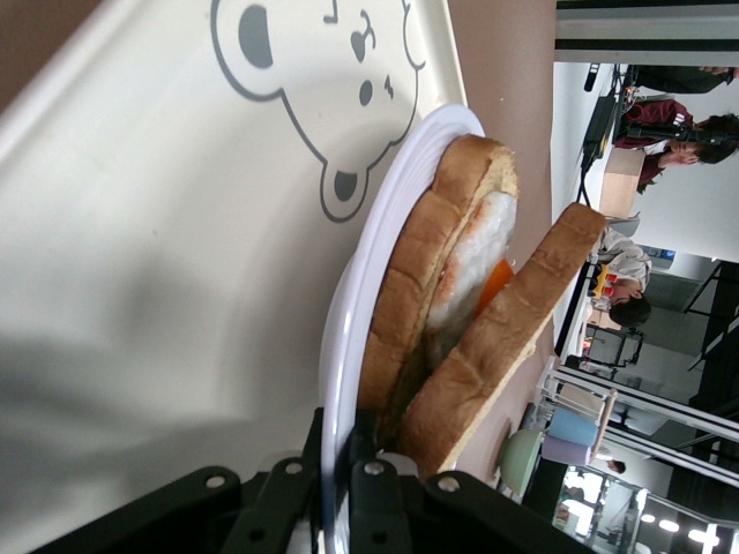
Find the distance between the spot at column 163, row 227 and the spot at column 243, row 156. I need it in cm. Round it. 3 centimetres.
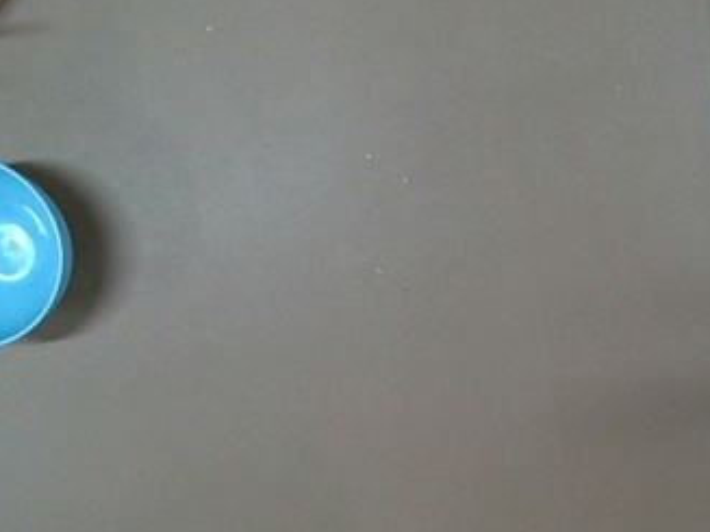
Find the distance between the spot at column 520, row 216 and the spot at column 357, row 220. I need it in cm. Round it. 12 centimetres.
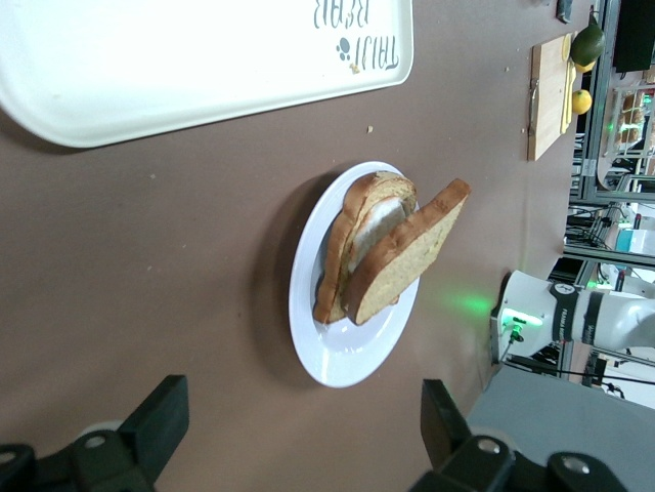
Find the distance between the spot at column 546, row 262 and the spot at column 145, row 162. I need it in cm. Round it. 128 centimetres.
